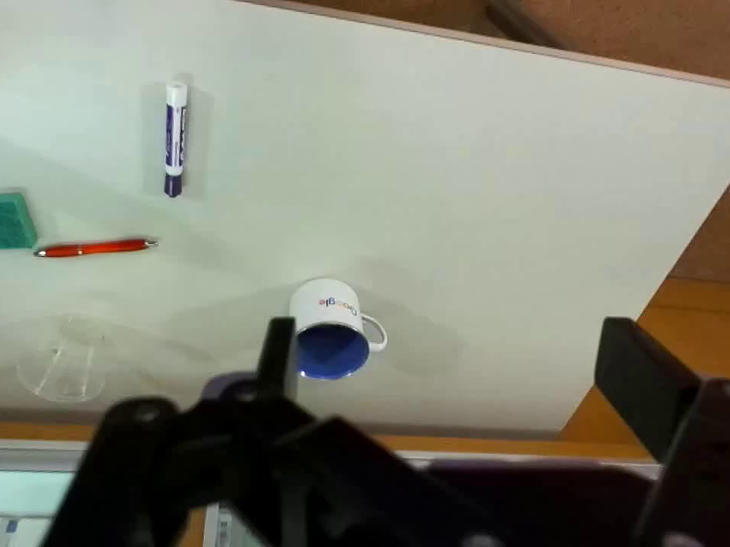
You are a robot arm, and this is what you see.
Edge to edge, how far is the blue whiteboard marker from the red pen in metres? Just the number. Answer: 0.072
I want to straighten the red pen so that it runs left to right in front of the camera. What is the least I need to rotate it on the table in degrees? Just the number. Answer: 0
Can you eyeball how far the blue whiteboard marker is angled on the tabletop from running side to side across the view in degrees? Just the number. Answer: 75
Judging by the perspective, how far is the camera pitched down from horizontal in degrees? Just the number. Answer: 50
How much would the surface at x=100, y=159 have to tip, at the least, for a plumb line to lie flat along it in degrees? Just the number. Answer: 90
